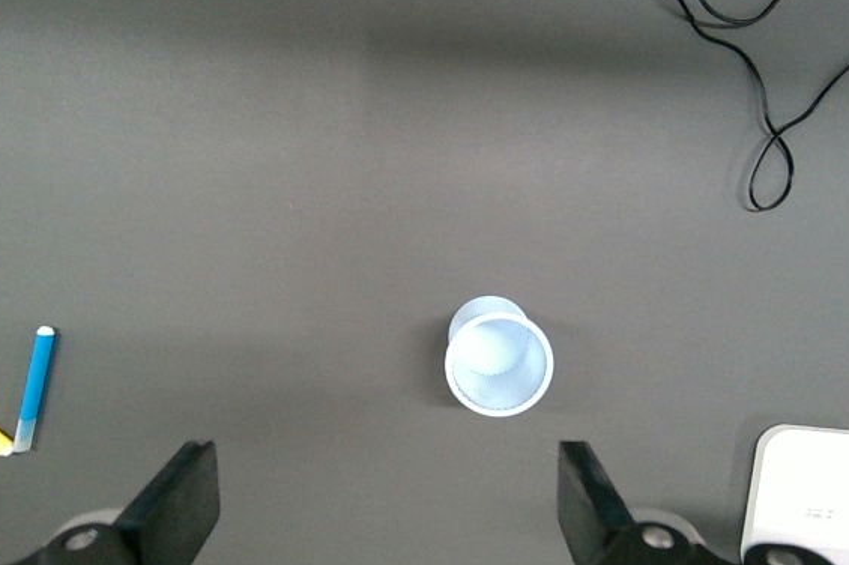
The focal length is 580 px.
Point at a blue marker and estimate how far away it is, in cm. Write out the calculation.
Pixel: (44, 334)
Opposite edges: (20, 451), (47, 326)
Apparent size = √((47 − 20)² + (451 − 326)²) = 128 px
Physical size ≈ 13.6 cm
Distance from the camera = focal length × physical size ÷ apparent size = 580 × 13.6 ÷ 128 = 61.6 cm
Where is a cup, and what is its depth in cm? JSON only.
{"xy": [498, 364], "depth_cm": 55.8}
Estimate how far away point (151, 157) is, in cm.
56.7
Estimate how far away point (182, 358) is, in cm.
58.9
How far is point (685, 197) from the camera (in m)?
0.568
